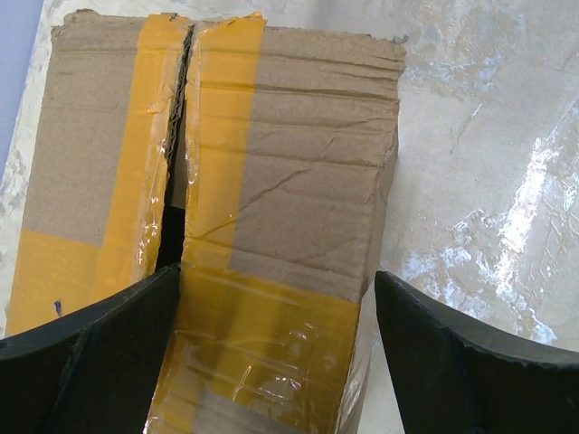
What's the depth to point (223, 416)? Depth: 4.8 in.
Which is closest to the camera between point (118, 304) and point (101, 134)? Point (118, 304), I think.
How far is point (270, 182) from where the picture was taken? The camera is 4.8 in from point (270, 182).
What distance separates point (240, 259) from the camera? The depth is 4.9 in.
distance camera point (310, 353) Maybe 4.6 in.
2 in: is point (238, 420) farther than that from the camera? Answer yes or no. yes
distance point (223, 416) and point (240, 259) Close to 2.2 in.
